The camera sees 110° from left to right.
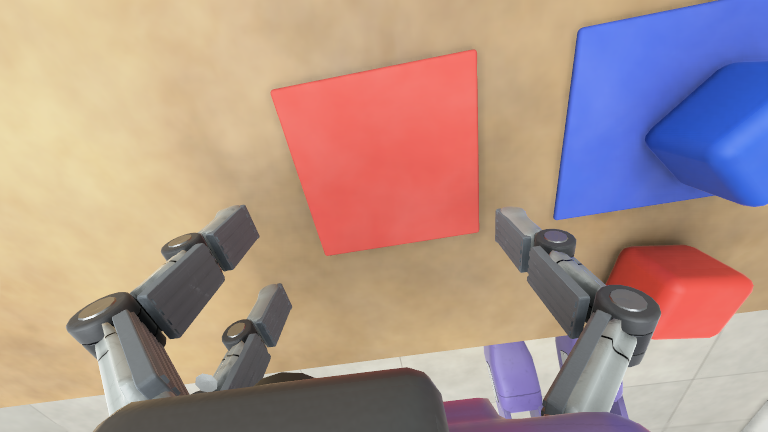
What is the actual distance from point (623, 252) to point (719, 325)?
0.06 m

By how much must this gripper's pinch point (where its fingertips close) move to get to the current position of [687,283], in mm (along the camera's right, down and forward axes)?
(180, 24, 5)

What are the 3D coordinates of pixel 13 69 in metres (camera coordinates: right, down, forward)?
(-0.190, -0.075, 0.139)

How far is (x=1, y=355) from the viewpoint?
0.24 m

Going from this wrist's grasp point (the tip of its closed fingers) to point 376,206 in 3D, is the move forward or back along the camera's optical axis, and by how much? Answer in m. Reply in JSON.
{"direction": "forward", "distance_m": 0.022}

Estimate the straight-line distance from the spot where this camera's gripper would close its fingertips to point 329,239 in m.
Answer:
0.05

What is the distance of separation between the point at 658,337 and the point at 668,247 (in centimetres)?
6.1

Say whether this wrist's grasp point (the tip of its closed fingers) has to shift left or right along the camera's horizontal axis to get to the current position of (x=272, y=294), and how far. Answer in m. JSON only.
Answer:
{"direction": "left", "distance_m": 0.062}

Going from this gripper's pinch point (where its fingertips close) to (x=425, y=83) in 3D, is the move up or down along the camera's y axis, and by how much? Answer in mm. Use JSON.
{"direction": "up", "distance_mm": 85}

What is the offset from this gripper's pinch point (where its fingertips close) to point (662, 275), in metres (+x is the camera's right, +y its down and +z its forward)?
(0.174, 0.021, 0.013)

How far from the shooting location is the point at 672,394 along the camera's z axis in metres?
1.79

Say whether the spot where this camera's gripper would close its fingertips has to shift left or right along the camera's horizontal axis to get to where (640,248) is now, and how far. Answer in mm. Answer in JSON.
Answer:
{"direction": "right", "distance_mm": 180}

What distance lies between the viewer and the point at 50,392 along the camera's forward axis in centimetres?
26.6

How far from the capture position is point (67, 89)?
14.4 cm

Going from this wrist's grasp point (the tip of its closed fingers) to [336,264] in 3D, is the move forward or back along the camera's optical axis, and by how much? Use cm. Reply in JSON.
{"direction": "forward", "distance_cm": 4.6}

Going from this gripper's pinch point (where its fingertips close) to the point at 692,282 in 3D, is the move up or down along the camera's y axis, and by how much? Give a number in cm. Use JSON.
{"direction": "down", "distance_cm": 2.4}

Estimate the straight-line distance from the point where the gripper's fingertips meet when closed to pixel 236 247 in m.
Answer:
0.07

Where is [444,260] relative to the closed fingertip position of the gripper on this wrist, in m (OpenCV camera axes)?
(0.047, 0.018, 0.046)

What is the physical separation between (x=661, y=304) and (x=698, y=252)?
0.05 meters

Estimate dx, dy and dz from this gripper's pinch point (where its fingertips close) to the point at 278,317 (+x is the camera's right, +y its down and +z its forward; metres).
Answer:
(-0.058, 0.043, 0.002)
